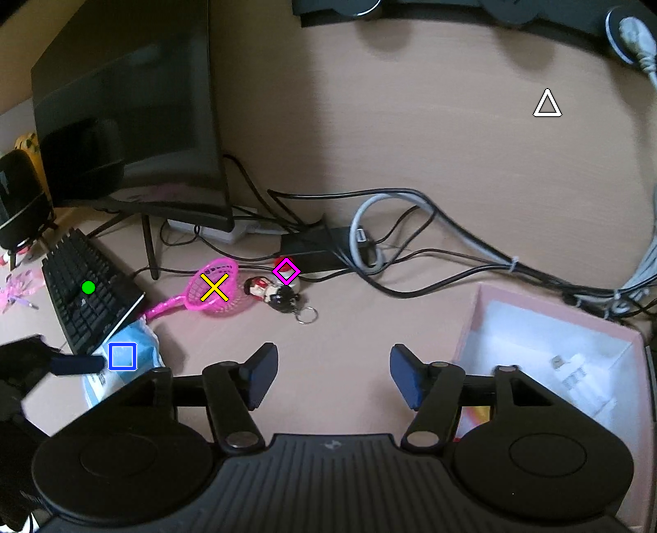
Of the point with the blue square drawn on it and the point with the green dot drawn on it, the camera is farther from the point with the green dot drawn on it.
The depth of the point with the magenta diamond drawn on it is 306 millimetres.
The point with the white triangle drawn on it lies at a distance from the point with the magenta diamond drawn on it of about 304 millimetres.
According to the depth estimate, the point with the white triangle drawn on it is 184 millimetres from the camera.
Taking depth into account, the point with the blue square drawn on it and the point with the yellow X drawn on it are 125 millimetres apart.
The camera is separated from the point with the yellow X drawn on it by 318 millimetres.
